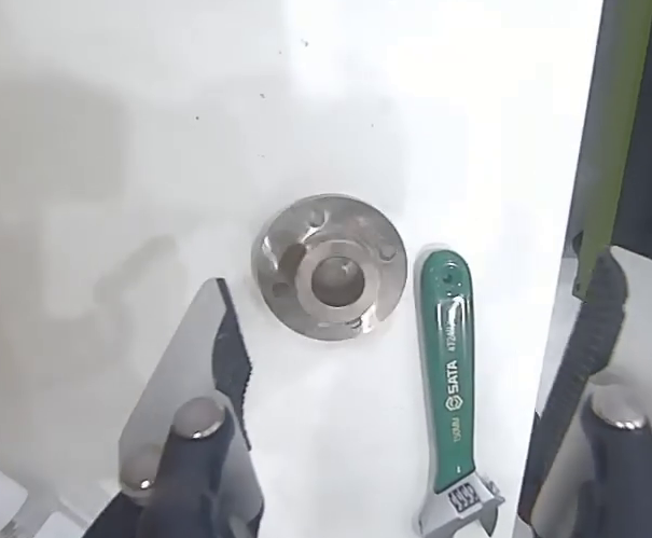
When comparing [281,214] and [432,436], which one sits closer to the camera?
[281,214]

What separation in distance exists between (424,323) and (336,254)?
47 millimetres

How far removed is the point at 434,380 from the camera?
210 millimetres

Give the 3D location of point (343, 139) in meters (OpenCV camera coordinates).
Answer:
(0.005, -0.046, 0.190)

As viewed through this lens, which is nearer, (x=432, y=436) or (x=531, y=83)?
(x=531, y=83)

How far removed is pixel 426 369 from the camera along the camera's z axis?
0.695ft

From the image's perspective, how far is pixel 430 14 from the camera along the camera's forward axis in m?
0.179

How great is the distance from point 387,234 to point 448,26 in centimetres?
7.7

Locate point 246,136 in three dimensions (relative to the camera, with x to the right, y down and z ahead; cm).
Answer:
(-2.8, -4.5, 18.8)

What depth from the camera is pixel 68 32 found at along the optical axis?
0.575ft

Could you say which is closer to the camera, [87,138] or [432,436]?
[87,138]

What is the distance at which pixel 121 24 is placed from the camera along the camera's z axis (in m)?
0.175

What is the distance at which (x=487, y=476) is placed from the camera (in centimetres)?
23.5

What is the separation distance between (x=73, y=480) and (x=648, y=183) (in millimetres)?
797

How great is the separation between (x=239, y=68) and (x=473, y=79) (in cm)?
8.2

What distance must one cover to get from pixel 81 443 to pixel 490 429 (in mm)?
171

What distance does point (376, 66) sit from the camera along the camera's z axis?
0.601ft

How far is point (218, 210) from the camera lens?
0.638ft

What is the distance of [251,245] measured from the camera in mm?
199

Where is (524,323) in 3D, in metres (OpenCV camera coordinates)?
(0.084, 0.024, 0.215)
